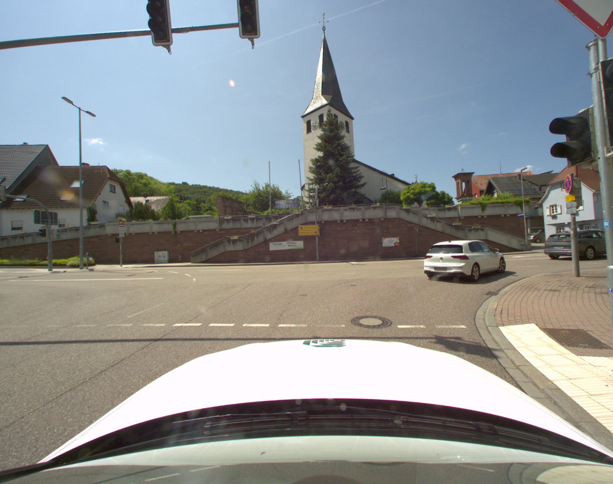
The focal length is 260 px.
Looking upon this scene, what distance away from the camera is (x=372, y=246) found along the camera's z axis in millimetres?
26098

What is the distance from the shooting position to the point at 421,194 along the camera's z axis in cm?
3041

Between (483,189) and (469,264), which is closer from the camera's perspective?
(469,264)

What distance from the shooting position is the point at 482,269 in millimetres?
9065

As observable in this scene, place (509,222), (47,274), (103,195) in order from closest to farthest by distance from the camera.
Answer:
(47,274) → (509,222) → (103,195)

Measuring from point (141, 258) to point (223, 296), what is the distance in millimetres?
27825

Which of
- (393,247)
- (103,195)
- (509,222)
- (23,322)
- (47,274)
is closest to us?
(23,322)

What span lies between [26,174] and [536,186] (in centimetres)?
7556

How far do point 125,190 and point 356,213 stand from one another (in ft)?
122

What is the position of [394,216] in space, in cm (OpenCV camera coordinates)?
(901, -261, 2588)

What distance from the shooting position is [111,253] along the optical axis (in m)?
30.5

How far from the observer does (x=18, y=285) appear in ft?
42.1

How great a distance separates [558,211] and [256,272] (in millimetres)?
38770

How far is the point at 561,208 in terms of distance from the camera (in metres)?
30.2

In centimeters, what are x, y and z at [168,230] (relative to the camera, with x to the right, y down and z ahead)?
(-1540, -130, 3011)

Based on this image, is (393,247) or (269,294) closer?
(269,294)

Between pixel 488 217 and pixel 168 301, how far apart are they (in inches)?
1253

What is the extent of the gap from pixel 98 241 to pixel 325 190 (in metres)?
26.5

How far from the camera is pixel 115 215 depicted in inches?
1585

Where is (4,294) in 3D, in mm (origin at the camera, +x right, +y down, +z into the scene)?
(-10949, 1902, 10100)

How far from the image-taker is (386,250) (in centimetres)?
2601

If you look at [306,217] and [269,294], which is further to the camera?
[306,217]

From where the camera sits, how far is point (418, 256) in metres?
25.0
